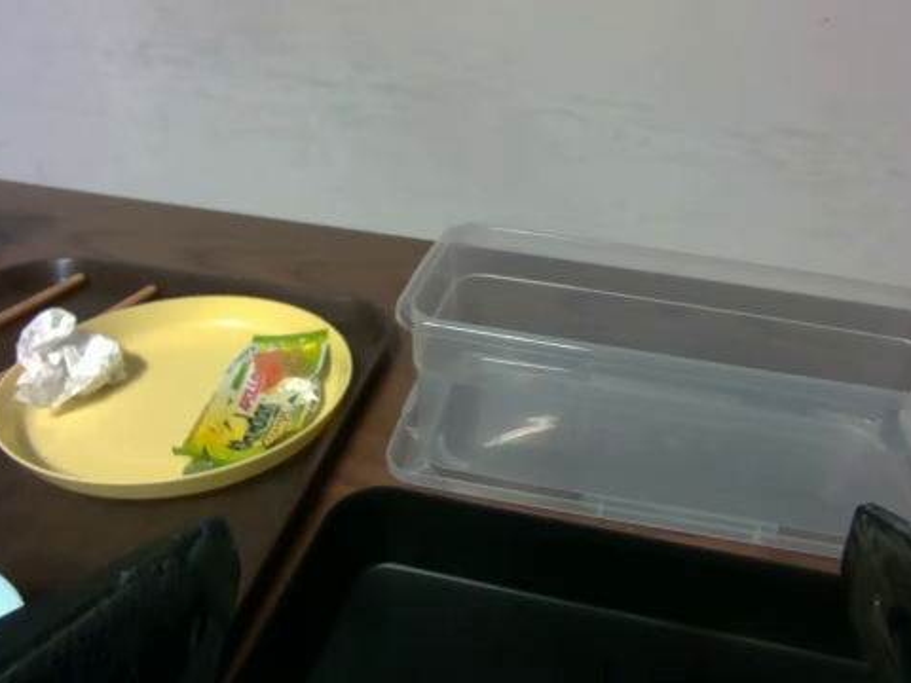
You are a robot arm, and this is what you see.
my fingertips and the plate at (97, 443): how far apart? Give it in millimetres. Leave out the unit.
324
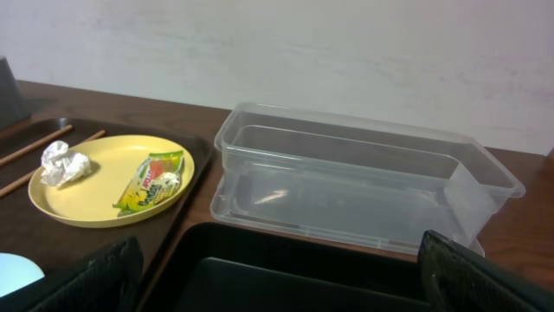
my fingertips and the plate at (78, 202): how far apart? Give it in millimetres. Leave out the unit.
323
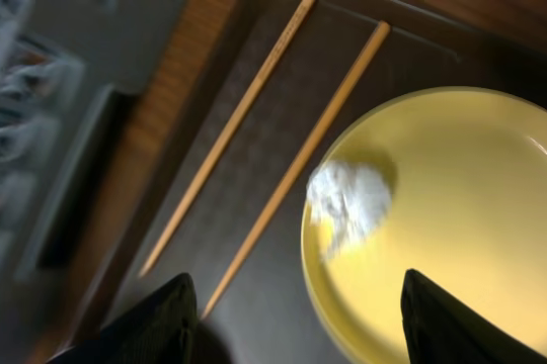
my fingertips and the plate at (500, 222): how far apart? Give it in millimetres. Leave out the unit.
179
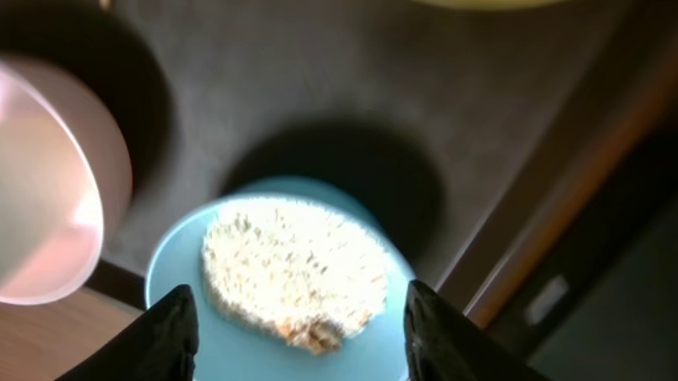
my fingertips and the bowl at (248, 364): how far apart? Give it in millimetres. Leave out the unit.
124
